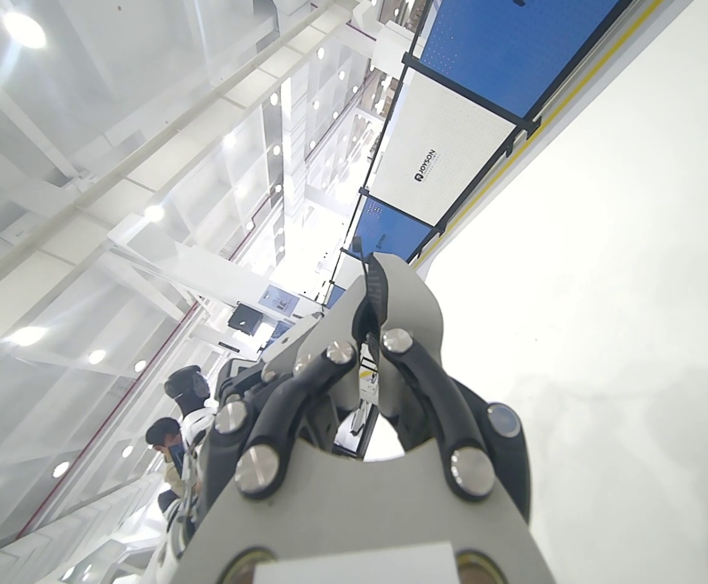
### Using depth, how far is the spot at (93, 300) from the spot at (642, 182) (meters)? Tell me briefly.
7.86 m or so.

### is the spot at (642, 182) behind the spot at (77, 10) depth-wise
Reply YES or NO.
NO

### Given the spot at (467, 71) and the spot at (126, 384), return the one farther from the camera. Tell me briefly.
The spot at (126, 384), by depth.

